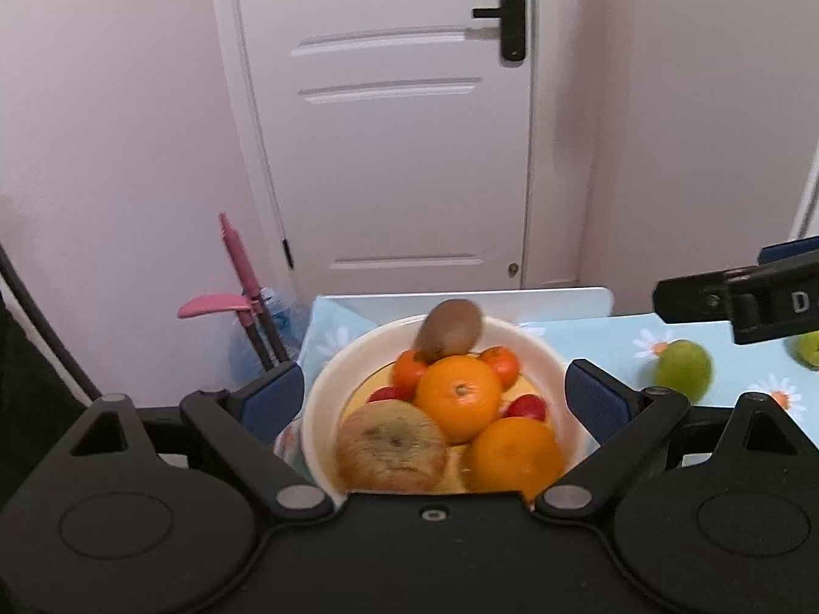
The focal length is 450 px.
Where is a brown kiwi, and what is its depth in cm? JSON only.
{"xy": [454, 327], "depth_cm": 32.6}
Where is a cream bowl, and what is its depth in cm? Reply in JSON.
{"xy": [329, 385], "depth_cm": 33.1}
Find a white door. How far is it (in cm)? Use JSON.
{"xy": [390, 87], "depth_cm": 112.2}
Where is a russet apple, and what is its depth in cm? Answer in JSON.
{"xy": [391, 446], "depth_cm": 24.6}
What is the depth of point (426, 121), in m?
1.176
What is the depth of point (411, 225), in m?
1.365
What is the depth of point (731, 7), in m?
0.480
